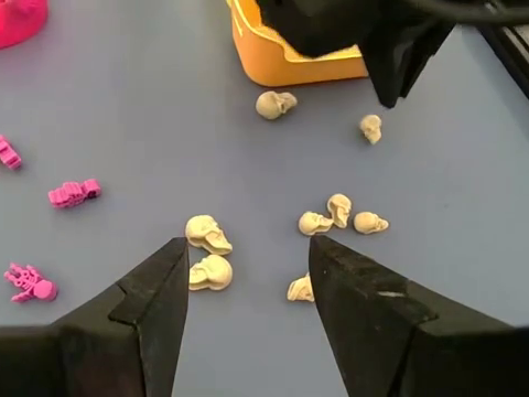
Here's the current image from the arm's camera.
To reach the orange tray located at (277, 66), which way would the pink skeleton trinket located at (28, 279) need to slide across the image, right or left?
right
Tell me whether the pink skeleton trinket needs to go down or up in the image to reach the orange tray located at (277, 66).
up
